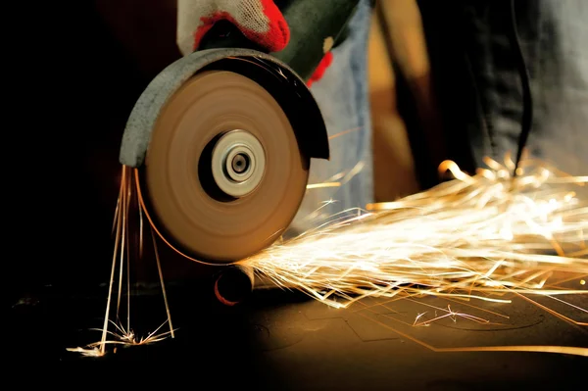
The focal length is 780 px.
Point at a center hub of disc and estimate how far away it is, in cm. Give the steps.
Pixel: (238, 163)
Edges: (237, 197), (239, 129)
Size in the image = √((239 − 237)² + (197 − 129)²) = 68 px
True size ≈ 4.3 cm
Distance from the camera = focal length × true size ÷ size in the image = 780 × 4.3 ÷ 68 = 49.3 cm
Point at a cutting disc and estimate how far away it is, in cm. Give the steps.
Pixel: (222, 169)
Edges: (222, 71), (222, 261)
Size in the image = 261 − 71 = 190 px
True size ≈ 12.2 cm
Distance from the camera = focal length × true size ÷ size in the image = 780 × 12.2 ÷ 190 = 50.1 cm
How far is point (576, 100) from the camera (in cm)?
68.0
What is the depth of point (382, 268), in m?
0.602
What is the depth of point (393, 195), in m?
0.748
